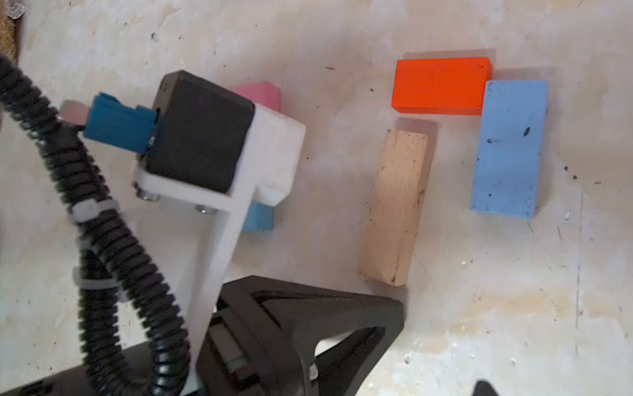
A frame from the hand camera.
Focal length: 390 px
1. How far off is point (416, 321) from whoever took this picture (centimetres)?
The depth is 20.4 centimetres.
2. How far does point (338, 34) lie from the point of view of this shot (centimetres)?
About 25.0 centimetres.
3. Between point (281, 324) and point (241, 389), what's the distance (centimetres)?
The distance is about 2.9 centimetres.
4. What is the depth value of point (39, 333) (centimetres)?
The depth is 39.7 centimetres.
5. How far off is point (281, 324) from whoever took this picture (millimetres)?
The camera is 148 millimetres from point (281, 324).
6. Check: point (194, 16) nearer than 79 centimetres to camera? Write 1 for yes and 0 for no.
1
